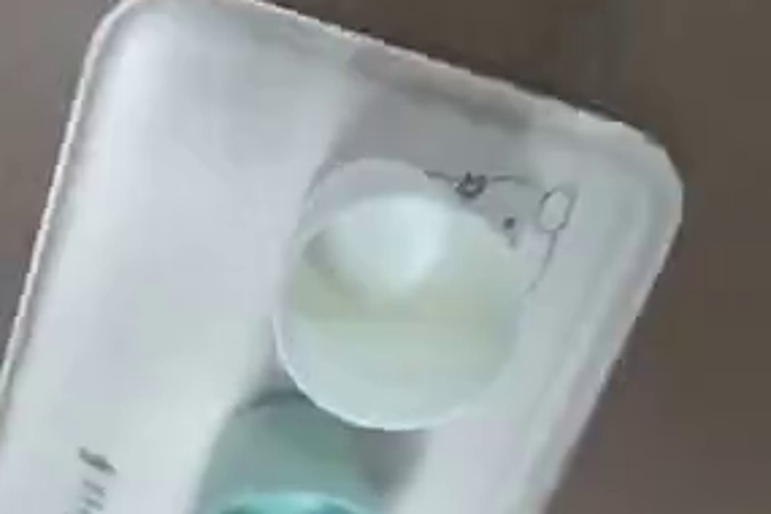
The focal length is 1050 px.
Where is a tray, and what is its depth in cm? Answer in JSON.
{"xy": [215, 104], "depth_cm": 37.2}
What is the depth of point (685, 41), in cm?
36.7
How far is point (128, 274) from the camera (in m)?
0.40
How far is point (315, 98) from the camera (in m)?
0.37
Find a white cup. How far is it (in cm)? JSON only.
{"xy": [401, 301], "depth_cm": 40.0}
